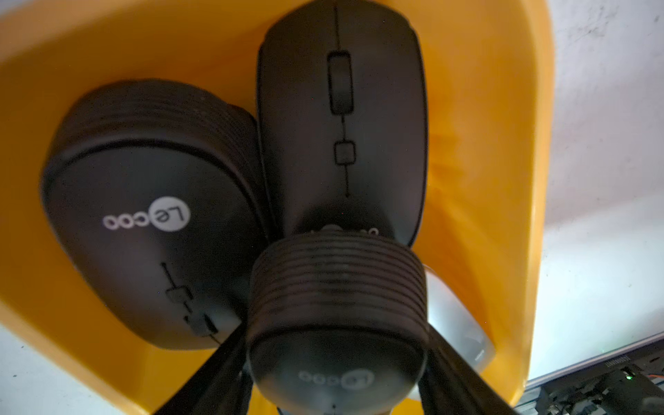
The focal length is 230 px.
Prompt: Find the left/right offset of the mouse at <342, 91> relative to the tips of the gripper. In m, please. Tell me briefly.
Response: 0.003 meters to the right, approximately.

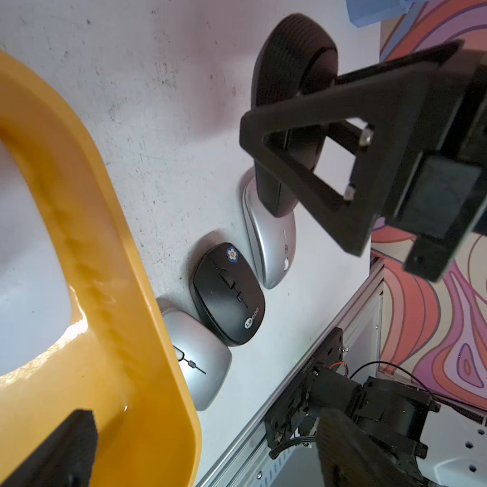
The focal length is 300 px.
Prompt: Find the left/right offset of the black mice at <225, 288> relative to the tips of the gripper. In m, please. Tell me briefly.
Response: 0.018 meters to the right, approximately.

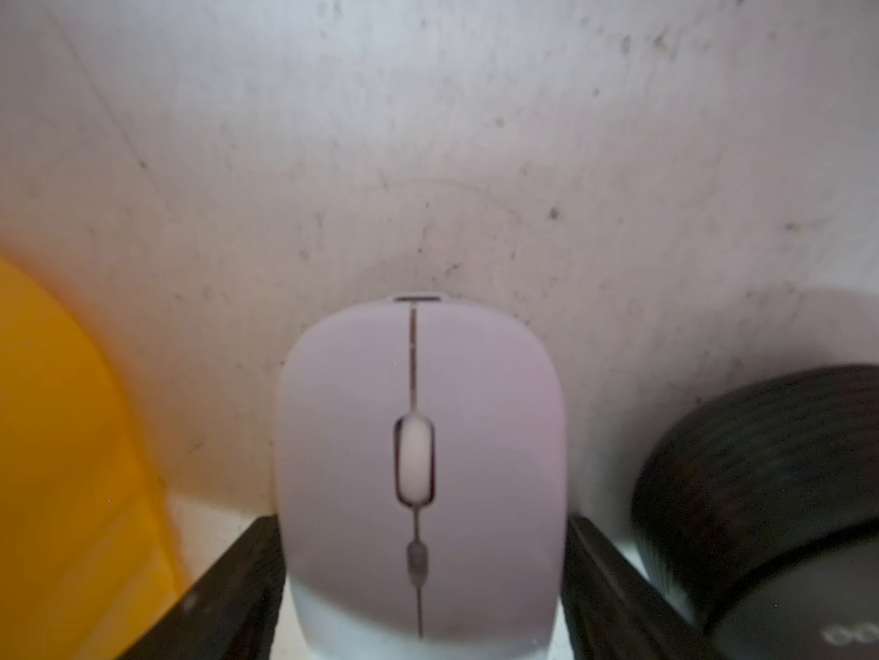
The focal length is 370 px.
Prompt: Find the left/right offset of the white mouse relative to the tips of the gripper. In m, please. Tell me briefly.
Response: 0.002 meters to the left, approximately.

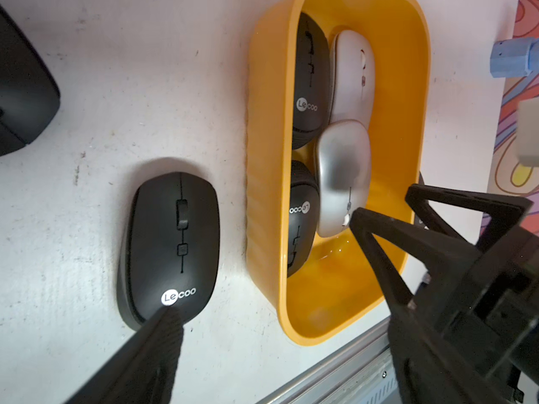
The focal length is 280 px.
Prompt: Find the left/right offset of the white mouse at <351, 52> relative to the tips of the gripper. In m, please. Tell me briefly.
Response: 0.059 meters to the right, approximately.

